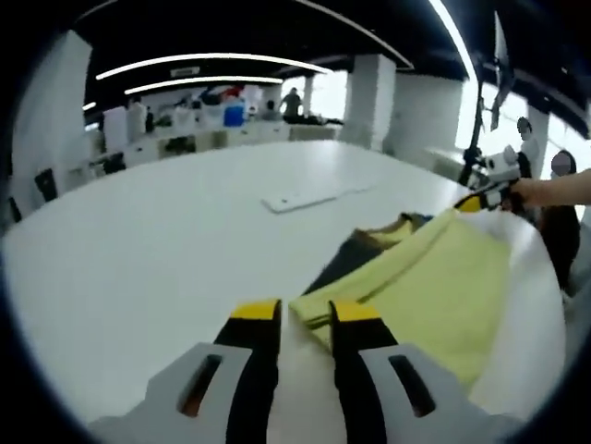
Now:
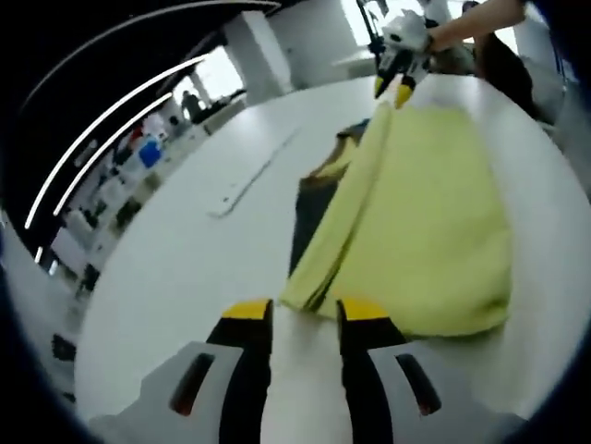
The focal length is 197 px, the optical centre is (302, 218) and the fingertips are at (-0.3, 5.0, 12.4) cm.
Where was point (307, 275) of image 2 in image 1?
[321, 300]
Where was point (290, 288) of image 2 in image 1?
[302, 302]
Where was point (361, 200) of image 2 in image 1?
[394, 273]
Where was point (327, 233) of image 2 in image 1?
[355, 281]
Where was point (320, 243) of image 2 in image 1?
[346, 285]
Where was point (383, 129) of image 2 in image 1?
[440, 230]
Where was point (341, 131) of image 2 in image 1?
[405, 212]
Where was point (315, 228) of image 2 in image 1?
[347, 272]
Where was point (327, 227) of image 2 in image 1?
[358, 276]
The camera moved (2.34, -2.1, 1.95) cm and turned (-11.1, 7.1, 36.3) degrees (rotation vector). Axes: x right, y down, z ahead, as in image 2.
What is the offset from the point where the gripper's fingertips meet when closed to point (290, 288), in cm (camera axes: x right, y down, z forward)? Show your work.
In image 1: (302, 302)
Lens distortion: small
Corrected for the turn = (302, 302) rotated by (11.1, -7.1, -36.3) degrees = (315, 254)
Disparity in y = 254 − 288 = -34 px
Pixels from centre = 254 − 218 = 36 px
Depth = (focal length × move down − pixels from centre × move ahead) / disparity = (197 × (-2.1) − 36 × 1.95) / (-34) = (-413.7 − 70.2) / (-34) = -483.9 / (-34) = 14.2 cm
Right of the camera ≈ -0.9 cm
Down from the camera ≈ 5.3 cm
Offset = (right, down, depth) − fingertips = (-0.9, 5.3, 14.2) − (-0.3, 5.0, 12.4) = (-0.6, 0.3, 1.8) cm
If I closed now, would that point be between the fingertips? no
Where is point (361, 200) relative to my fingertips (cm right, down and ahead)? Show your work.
In image 1: (394, 273)
Lens distortion: significant, but it mostly cancels in the depth
Corrected for the turn = (394, 273) rotated by (11.1, -7.1, -36.3) degrees = (369, 181)
Disparity in y = 181 − 200 = -19 px
Pixels from centre = 181 − 218 = -37 px
Depth = (focal length × move down − pixels from centre × move ahead) / disparity = (197 × (-2.1) − (-37) × 1.95) / (-19) = (-413.7 − (-72.15)) / (-19) = -341.55 / (-19) = 18.0 cm
Right of the camera = (x − centre x) × depth / focal length = (361 − 302) × 18.0 / 197 = 5.4 cm
Down from the camera = (y − centre y) × depth / focal length = (200 − 218) × 18.0 / 197 = -1.6 cm
Offset = (right, down, depth) − fingertips = (5.4, -1.6, 18.0) − (-0.3, 5.0, 12.4) = (5.7, -6.6, 5.6) cm
If I closed now, would that point be between the fingertips? no
